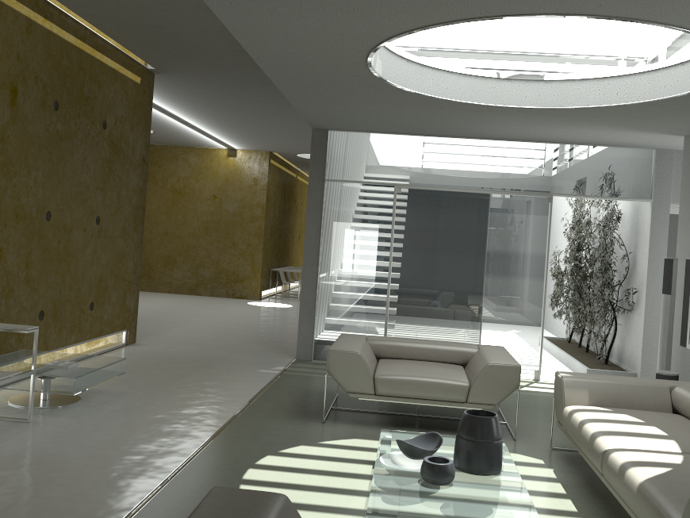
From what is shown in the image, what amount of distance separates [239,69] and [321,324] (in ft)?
10.1

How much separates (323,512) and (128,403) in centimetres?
258

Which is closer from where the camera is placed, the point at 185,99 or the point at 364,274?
the point at 364,274

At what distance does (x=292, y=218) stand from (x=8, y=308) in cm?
1323

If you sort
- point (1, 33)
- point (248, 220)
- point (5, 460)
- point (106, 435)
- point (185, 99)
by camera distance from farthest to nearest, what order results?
point (248, 220) → point (185, 99) → point (1, 33) → point (106, 435) → point (5, 460)

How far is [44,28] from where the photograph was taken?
6.06 metres

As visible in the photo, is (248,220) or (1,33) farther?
(248,220)

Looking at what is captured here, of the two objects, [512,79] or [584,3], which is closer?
[584,3]

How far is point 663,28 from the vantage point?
15.2 ft

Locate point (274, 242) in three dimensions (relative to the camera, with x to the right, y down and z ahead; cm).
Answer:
(-168, -40, 1672)

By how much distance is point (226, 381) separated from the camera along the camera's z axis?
6769 millimetres

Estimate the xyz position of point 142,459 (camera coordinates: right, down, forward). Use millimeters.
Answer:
(-1226, 1214, 4312)

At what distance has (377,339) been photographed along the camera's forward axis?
242 inches

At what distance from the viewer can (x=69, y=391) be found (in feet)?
17.0

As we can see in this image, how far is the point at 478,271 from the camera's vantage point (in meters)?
7.98

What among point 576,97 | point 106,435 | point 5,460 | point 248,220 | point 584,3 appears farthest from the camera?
point 248,220

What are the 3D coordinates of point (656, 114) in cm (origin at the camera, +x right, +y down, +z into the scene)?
(271, -126, 606)

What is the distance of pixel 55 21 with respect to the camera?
6243 mm

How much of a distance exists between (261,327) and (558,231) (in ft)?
18.9

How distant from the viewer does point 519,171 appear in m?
7.96

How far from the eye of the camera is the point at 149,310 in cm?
1220

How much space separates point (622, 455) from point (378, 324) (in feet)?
15.4

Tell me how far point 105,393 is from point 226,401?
3.33 ft
